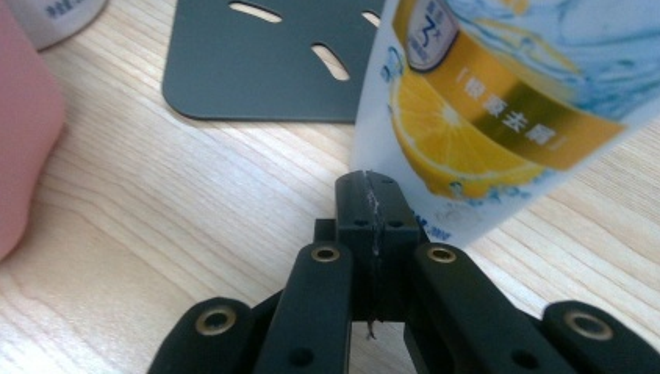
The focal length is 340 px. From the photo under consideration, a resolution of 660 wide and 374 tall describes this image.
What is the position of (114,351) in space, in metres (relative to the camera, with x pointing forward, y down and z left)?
(0.084, 0.041, 0.054)

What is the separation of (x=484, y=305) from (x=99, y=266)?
3.82 inches

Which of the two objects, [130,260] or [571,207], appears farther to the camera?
[571,207]

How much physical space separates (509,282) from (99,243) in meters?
0.127

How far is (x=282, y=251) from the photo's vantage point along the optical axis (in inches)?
4.13

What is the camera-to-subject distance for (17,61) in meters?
0.085

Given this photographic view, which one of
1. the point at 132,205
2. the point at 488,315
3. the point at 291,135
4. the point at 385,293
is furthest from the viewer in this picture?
the point at 291,135

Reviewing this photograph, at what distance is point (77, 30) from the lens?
13.5cm

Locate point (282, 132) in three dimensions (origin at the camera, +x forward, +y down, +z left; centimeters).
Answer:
(12.8, -2.1, 1.8)

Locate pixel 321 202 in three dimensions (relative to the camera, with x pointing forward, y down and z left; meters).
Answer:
(0.116, 0.005, 0.003)

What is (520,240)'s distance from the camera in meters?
0.121

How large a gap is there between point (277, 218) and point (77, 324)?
0.059 metres

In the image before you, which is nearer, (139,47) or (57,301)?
(57,301)

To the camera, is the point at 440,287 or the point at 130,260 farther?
the point at 130,260

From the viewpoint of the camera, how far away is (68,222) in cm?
9.8

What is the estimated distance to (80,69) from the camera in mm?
127

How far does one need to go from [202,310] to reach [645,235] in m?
0.163

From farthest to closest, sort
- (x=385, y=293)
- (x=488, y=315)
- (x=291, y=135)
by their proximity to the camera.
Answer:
(x=291, y=135)
(x=385, y=293)
(x=488, y=315)

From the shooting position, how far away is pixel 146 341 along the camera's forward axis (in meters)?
0.086

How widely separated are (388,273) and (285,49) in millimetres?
113

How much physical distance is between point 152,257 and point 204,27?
0.339 ft

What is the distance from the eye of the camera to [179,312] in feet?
0.299

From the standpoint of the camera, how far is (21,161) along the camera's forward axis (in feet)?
0.295
